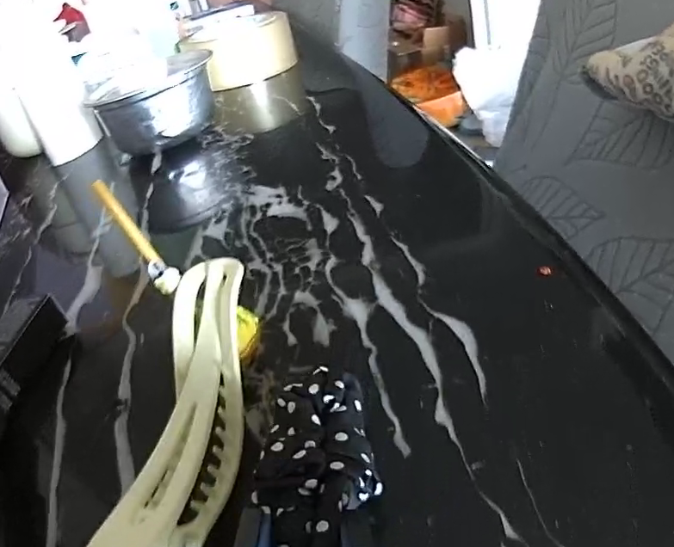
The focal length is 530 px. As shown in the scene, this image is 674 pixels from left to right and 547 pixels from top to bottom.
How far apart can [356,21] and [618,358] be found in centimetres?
50.1

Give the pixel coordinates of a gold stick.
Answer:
[126,229]

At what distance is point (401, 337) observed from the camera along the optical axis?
18.0cm

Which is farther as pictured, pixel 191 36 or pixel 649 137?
pixel 191 36

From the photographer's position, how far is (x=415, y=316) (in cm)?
18.7

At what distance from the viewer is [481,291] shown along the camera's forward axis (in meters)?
0.19

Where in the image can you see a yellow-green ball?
[249, 325]

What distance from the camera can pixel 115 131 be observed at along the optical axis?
33.7cm

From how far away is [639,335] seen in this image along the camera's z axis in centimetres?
16.5

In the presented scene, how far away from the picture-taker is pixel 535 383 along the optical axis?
0.512ft

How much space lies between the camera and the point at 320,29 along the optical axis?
61.7cm

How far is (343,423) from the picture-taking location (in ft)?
0.45

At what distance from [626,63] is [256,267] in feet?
0.75

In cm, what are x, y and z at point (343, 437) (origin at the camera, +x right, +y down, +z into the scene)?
(0.2, 4.2, 13.1)

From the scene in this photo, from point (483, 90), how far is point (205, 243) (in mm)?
1782

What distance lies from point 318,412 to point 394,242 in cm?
10.2

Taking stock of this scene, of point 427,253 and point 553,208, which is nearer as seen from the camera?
point 427,253

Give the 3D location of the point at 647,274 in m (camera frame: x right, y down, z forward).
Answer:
(0.208, -0.009, 0.314)

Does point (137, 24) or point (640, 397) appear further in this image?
point (137, 24)
